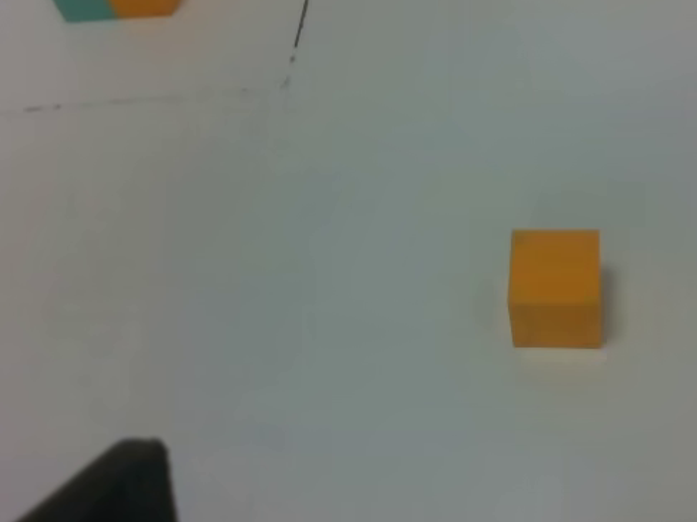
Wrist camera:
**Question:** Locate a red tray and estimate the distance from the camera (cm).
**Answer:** not found

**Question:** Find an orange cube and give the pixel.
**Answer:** x=553, y=285

